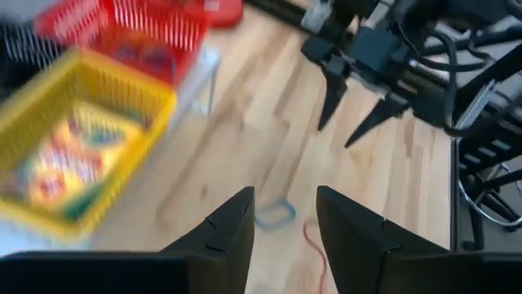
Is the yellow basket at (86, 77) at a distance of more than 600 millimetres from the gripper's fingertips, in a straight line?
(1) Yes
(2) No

2

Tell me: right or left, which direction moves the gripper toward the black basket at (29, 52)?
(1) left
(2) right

1

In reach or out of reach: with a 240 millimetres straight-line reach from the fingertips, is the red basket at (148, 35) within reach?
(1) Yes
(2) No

2

